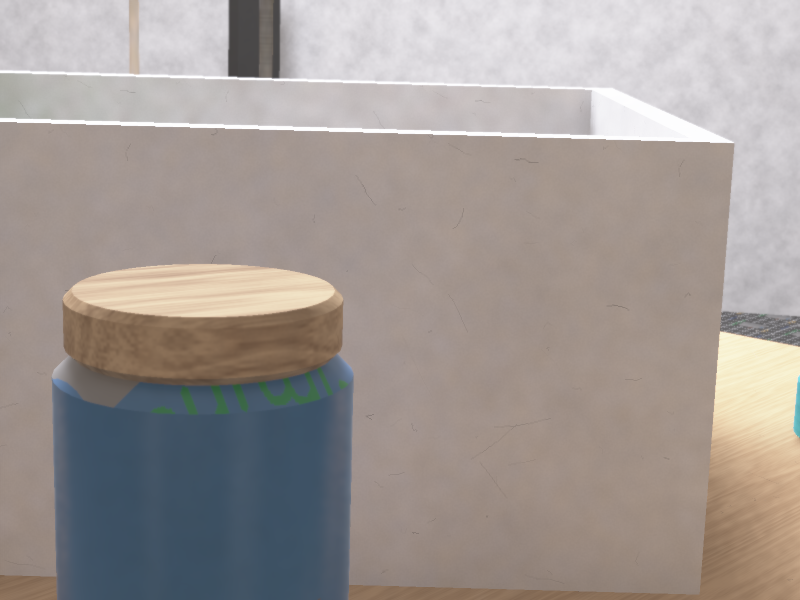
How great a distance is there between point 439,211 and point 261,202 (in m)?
0.063

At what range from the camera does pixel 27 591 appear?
521mm

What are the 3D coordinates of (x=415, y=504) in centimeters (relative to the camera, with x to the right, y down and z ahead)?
(0.6, 7.6, 52.9)

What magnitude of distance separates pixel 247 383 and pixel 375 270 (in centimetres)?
20.6

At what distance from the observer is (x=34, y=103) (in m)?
0.783

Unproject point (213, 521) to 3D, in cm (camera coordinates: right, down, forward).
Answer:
(-4.0, 4.8, 30.6)

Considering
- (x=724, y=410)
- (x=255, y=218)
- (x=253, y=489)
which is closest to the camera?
(x=253, y=489)

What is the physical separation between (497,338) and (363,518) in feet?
0.277

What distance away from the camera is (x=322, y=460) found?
31.9cm

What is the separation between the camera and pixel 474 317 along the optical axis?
20.22 inches

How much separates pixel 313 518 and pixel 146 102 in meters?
0.504

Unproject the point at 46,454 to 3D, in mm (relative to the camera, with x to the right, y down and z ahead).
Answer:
(-130, 57, 525)

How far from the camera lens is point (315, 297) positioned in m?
0.324

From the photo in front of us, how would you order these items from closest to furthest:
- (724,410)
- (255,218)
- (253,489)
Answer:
(253,489)
(255,218)
(724,410)

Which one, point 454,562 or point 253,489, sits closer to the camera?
point 253,489

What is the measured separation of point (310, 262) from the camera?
20.06 inches

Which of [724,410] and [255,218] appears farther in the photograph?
[724,410]

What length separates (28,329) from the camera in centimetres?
51.5

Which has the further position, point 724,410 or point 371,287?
point 724,410

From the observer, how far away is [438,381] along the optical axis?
20.42 inches

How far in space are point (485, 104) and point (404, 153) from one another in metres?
0.290

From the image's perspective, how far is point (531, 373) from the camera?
0.518 metres

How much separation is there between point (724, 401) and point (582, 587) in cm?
29.1
